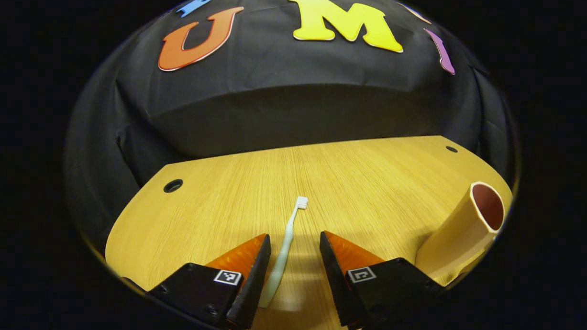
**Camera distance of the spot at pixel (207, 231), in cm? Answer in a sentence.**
The z-distance from the camera to the spot at pixel (207, 231) is 16.0 cm.

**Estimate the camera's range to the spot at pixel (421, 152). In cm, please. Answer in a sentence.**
The spot at pixel (421, 152) is at a depth of 32.7 cm.

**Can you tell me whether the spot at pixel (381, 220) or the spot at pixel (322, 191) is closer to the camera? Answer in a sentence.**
For the spot at pixel (381, 220) versus the spot at pixel (322, 191), closer to the camera is the spot at pixel (381, 220).

